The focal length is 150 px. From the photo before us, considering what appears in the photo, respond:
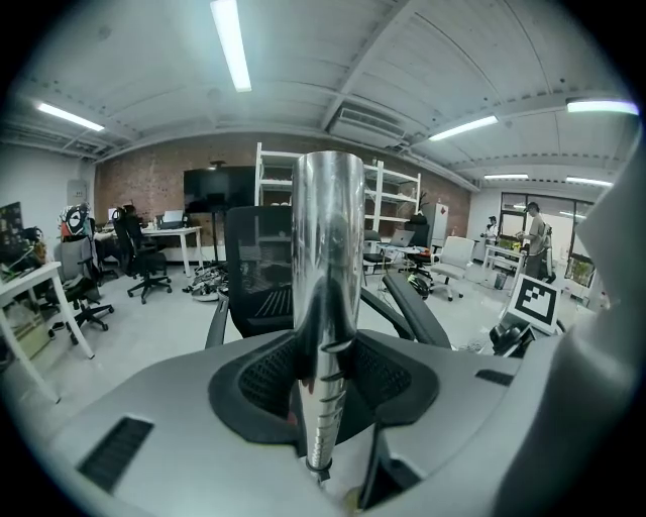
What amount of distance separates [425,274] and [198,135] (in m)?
5.254

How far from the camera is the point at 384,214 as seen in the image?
136.87 inches

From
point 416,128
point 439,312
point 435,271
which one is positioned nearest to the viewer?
point 439,312

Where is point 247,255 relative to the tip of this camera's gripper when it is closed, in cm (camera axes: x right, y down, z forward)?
(-28.6, -5.6, 43.6)

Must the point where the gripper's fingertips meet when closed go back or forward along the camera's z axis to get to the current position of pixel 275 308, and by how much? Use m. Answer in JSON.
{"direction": "forward", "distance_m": 0.472}

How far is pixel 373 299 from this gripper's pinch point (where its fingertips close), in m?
0.525

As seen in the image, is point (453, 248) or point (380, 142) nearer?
point (453, 248)

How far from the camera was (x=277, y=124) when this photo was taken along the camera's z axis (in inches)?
94.03

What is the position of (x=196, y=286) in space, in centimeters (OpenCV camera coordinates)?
(-165.9, 39.5, 168.7)

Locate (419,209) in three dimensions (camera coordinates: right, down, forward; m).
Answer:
(2.424, -1.168, 3.339)

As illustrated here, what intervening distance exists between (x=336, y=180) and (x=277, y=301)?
588 mm

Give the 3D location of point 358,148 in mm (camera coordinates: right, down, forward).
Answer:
(837, -2420, 2980)

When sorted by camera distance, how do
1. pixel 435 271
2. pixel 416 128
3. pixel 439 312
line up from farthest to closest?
1. pixel 416 128
2. pixel 435 271
3. pixel 439 312

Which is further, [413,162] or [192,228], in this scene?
[413,162]

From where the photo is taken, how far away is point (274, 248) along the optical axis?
599 mm

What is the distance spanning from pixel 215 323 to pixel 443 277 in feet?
11.861

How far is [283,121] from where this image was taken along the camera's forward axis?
2.484 meters

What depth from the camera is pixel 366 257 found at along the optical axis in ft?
7.838

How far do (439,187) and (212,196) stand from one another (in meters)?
5.840

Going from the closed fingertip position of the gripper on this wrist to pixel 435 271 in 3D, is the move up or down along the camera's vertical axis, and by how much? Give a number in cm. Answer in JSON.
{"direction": "down", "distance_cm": 16.8}

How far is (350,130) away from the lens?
7.968 ft

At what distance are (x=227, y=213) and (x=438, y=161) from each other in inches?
223.27

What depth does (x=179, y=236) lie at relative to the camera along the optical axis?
2.393 metres

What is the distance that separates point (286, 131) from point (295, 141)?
0.272 metres

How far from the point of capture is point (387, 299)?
1885mm

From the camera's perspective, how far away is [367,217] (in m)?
2.755

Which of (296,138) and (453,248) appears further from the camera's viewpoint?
(296,138)
